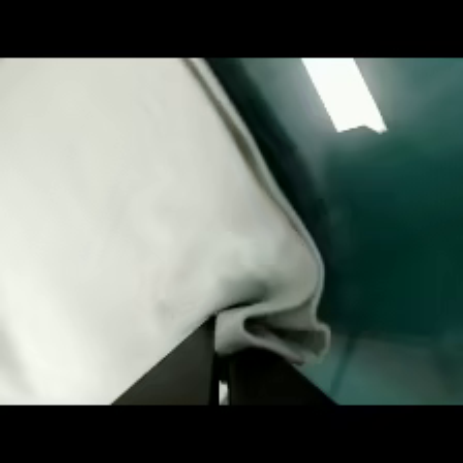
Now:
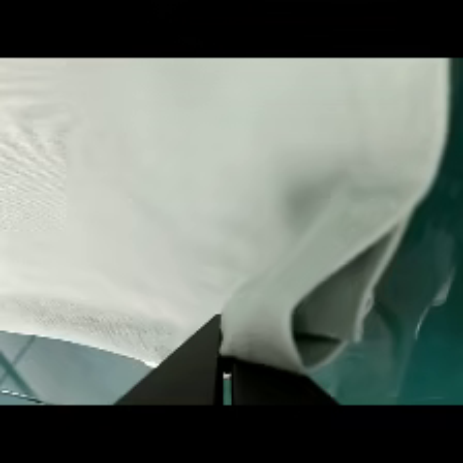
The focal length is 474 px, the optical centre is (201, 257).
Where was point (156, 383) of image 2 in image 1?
on the gripper
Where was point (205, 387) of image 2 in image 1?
on the gripper
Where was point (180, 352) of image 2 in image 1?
on the gripper
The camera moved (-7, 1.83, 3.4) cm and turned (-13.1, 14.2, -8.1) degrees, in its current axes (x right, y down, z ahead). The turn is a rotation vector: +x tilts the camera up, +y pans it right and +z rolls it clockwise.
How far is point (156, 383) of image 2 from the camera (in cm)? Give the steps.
Same point in image 1: it moves with the camera, so can't triangulate
Depth by eye ≈ 11.3 cm
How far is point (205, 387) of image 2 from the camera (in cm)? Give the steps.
Same point in image 1: it moves with the camera, so can't triangulate
Depth by eye ≈ 11.3 cm
